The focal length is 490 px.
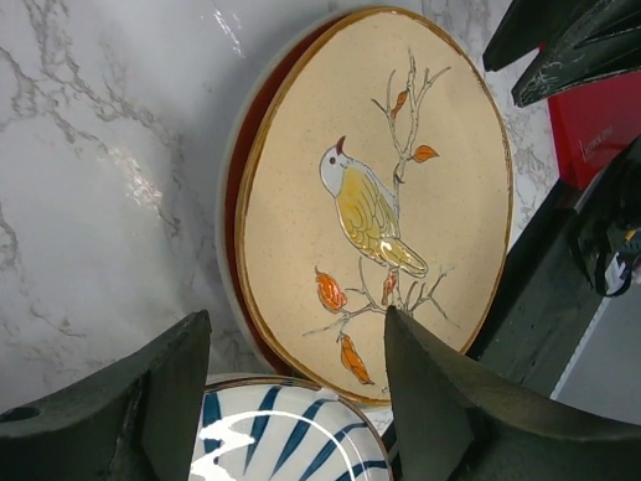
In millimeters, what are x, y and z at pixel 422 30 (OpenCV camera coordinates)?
(52, -107, 254)

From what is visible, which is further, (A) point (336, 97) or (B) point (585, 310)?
(B) point (585, 310)

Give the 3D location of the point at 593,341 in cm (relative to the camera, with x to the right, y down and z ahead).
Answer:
(27.4, 10.2, 49.4)

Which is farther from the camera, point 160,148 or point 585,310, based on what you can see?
point 585,310

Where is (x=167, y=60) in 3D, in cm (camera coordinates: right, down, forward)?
(-6.7, -7.9, 21.2)

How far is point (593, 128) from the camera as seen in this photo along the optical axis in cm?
43.5

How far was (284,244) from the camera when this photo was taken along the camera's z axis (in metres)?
0.224

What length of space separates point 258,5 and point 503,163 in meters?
0.176

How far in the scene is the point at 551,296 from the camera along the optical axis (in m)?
0.434

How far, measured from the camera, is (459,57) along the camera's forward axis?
0.273 meters

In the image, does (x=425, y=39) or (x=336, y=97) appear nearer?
(x=336, y=97)

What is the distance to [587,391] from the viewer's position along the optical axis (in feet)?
1.634

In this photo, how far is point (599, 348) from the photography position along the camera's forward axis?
505 mm

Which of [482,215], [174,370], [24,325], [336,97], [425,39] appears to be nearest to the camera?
[174,370]

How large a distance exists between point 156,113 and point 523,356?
0.352 meters

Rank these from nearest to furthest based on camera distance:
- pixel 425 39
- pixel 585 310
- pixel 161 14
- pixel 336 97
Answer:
pixel 161 14 → pixel 336 97 → pixel 425 39 → pixel 585 310

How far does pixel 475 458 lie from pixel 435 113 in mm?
243

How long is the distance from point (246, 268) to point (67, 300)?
7.5cm

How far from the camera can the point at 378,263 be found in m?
0.268

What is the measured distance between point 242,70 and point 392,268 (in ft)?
0.431

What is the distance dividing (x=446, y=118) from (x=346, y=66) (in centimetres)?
8.4

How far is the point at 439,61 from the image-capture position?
27.0 centimetres

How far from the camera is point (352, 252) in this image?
0.255 meters
